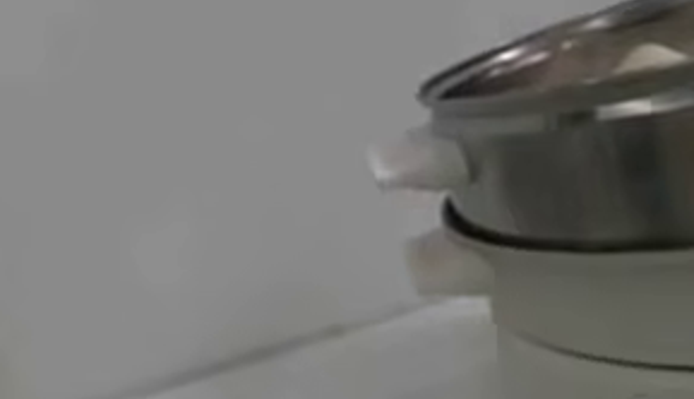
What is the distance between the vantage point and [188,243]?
0.724m

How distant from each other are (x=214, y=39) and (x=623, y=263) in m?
0.443

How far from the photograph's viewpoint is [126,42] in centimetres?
68.3

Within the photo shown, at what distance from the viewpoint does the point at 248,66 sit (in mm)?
705

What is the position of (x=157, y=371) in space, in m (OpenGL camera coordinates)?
(-0.183, -0.166, -0.741)

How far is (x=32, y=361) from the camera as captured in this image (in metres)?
0.718

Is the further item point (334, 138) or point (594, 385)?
point (334, 138)

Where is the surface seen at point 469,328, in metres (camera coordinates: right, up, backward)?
(0.099, -0.109, -0.696)

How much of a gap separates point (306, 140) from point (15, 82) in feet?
0.873

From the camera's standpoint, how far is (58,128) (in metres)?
0.685

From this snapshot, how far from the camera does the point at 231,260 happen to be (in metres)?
0.734

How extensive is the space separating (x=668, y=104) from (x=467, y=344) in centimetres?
36.8

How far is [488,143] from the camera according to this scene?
39.2 centimetres

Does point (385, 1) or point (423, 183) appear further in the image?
point (385, 1)

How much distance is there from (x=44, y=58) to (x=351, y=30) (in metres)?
0.272

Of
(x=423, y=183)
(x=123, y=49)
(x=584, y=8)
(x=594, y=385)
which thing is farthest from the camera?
(x=584, y=8)

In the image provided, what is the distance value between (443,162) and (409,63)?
322mm

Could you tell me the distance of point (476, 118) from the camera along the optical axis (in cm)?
39.3

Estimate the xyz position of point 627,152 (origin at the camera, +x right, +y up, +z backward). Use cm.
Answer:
(10.8, 1.8, -34.4)

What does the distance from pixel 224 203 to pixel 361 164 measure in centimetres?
12.9

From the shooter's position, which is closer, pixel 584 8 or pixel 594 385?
pixel 594 385

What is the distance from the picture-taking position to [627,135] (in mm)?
341

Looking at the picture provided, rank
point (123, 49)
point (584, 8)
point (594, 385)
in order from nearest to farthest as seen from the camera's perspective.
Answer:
point (594, 385) < point (123, 49) < point (584, 8)
